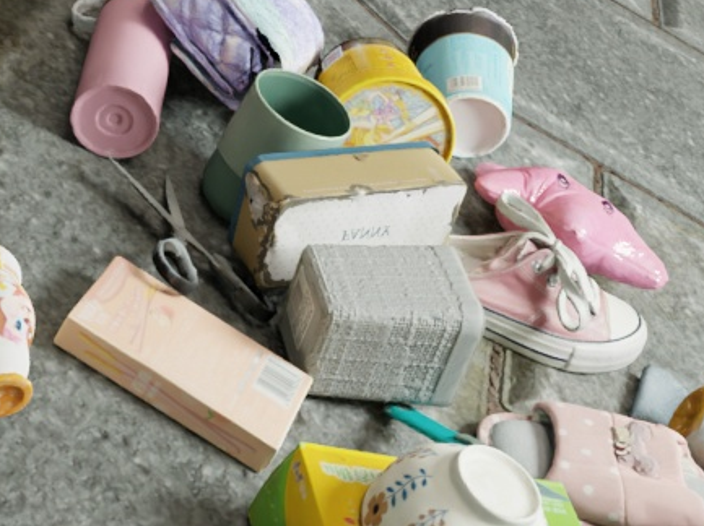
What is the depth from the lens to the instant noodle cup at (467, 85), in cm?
141.7
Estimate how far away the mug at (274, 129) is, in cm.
114.4
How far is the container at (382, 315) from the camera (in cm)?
103.8
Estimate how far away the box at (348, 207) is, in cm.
110.2
